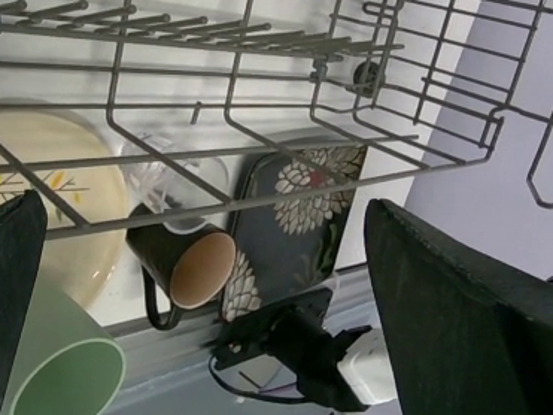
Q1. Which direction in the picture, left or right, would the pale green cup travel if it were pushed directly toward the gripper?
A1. Right

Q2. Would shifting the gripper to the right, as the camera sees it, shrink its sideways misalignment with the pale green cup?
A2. No

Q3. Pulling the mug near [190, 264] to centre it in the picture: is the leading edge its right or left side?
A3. Right

